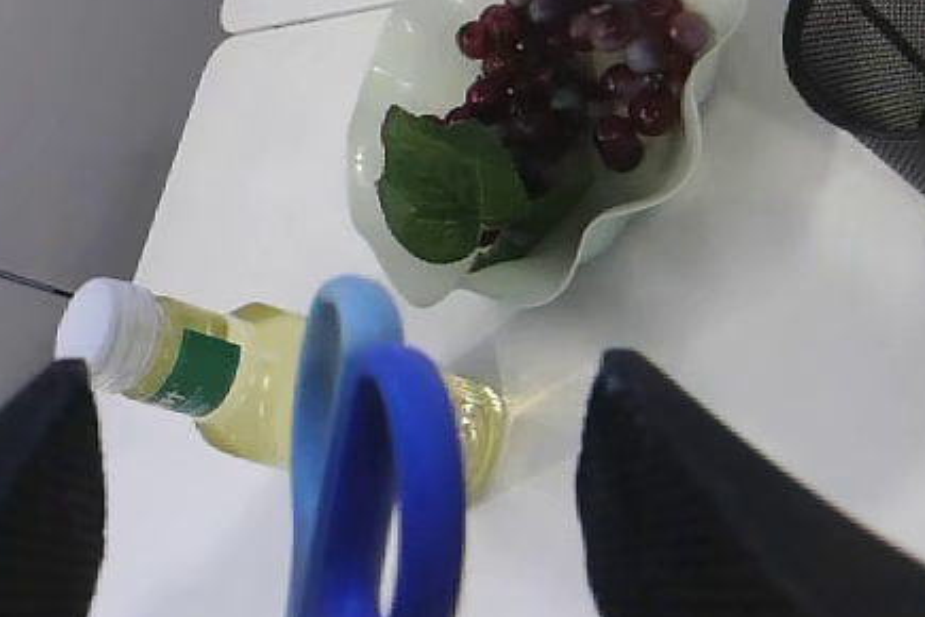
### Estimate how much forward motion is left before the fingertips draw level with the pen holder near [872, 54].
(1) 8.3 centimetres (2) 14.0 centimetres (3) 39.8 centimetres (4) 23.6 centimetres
(4)

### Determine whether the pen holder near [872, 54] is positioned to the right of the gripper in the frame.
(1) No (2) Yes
(2)

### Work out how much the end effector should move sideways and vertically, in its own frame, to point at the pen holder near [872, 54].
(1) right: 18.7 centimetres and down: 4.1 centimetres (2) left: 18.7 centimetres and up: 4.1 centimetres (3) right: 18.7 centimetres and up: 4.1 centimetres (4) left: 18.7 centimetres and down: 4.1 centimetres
(1)

